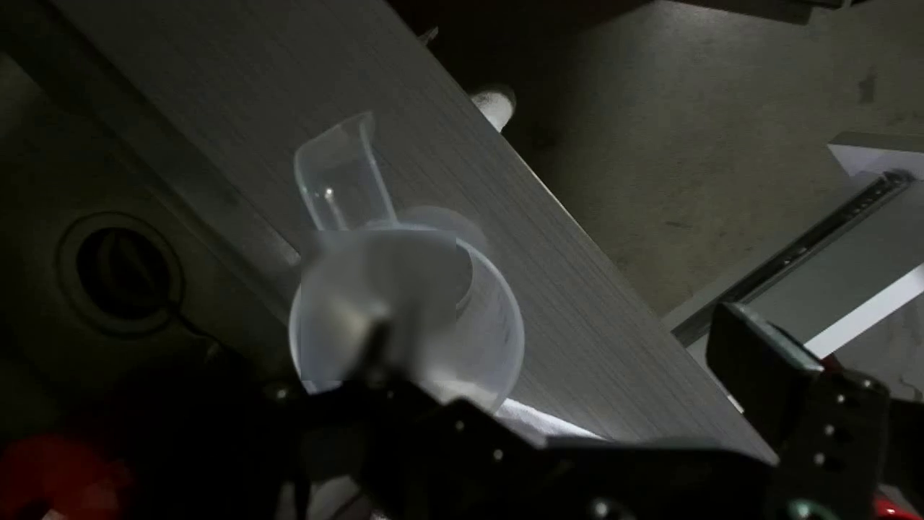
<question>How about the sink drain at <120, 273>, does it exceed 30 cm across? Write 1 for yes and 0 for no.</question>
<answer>0</answer>
